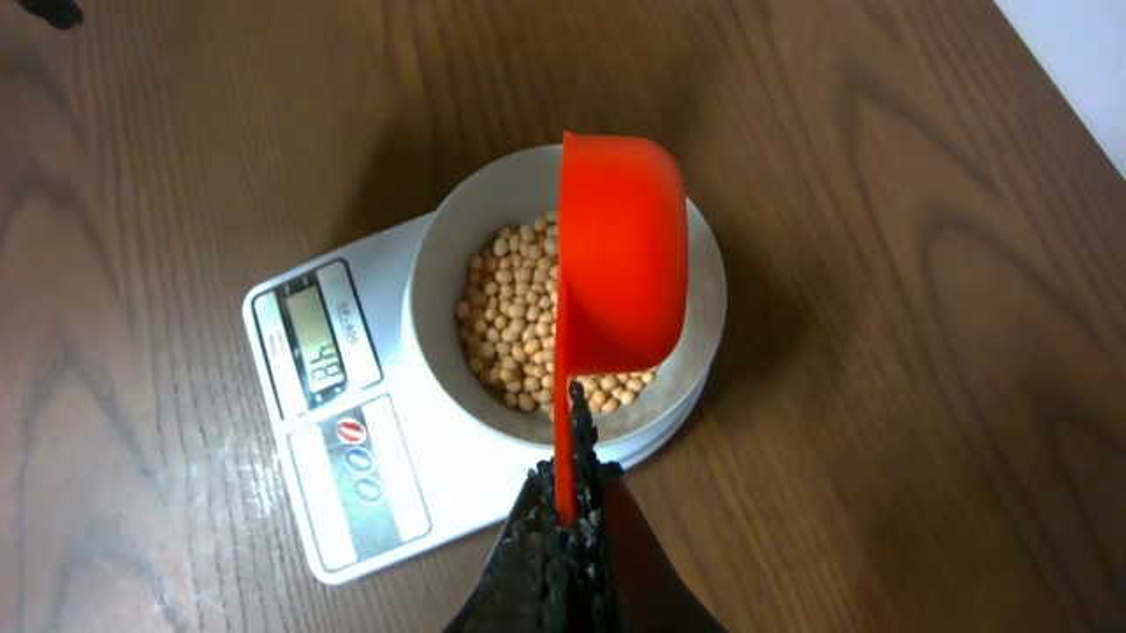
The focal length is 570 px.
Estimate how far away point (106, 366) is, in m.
0.301
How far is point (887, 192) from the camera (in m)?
0.310
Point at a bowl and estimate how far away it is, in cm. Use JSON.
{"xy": [511, 192], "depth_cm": 24.2}
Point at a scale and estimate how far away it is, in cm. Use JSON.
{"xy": [405, 475], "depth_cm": 26.2}
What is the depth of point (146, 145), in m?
0.331
